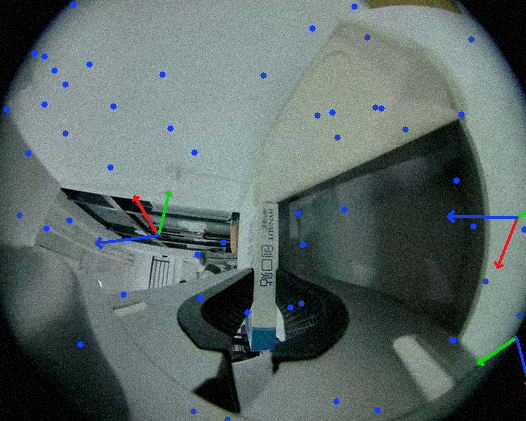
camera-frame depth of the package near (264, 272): 10 cm
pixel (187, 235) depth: 230 cm
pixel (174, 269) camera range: 408 cm
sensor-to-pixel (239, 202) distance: 98 cm
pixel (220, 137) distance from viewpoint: 51 cm
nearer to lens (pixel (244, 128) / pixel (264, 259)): pixel (264, 259)
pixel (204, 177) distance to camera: 72 cm
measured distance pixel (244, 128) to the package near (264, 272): 57 cm
